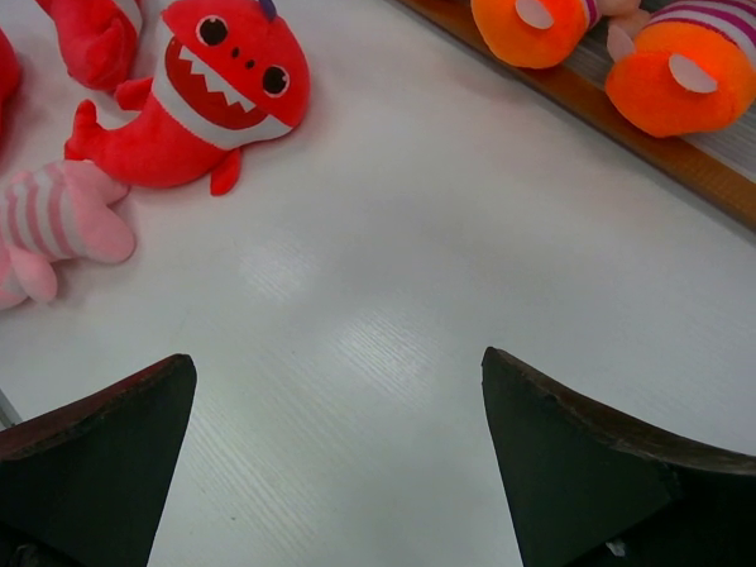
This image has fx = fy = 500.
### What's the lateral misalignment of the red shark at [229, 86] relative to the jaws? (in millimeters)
left: 89 millimeters

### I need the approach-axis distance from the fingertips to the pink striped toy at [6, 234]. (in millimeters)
212 millimeters

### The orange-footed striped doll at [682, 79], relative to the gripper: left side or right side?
right

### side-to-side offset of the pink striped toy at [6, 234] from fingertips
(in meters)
left: 0.270 meters

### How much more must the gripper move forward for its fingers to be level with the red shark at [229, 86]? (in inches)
11.4 inches

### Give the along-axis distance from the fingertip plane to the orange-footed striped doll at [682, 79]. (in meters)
0.189 meters

